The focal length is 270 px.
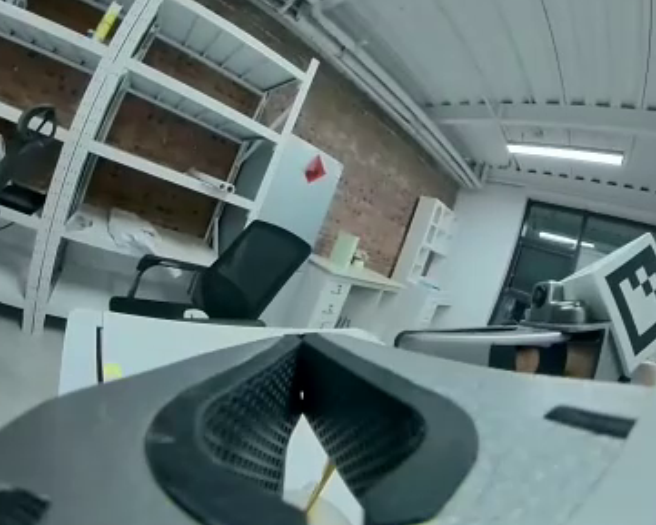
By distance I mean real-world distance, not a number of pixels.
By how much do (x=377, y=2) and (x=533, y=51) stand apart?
133.8cm

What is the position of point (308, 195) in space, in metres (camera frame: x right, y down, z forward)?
(-0.129, -0.442, 1.773)

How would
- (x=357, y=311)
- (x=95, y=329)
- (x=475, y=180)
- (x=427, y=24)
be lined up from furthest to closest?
(x=475, y=180), (x=357, y=311), (x=427, y=24), (x=95, y=329)

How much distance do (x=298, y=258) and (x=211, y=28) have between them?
134.7cm

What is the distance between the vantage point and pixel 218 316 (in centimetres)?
117.0

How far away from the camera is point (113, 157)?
977 mm

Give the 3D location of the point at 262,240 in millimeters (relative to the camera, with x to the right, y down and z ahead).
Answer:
(-297, -95, 1231)

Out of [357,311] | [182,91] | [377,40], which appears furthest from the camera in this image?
[357,311]

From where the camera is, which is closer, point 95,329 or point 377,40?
point 95,329

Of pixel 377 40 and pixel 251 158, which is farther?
pixel 377 40

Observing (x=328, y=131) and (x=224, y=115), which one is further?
(x=328, y=131)

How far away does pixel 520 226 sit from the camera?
3917 mm

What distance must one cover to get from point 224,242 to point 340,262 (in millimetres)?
1278

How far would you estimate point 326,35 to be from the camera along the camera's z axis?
1724 mm

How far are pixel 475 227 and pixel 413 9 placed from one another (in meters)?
3.514

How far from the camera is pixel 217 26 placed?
1000 mm

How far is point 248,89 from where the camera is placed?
1.787m

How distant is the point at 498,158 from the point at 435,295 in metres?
2.294

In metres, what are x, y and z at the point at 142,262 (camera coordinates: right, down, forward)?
(-0.809, 0.031, 1.064)

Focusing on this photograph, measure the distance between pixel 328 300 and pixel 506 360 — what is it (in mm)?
2252

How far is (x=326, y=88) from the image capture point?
2.245 m

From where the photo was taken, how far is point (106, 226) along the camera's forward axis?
1.204 m

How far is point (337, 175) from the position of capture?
1.874 metres
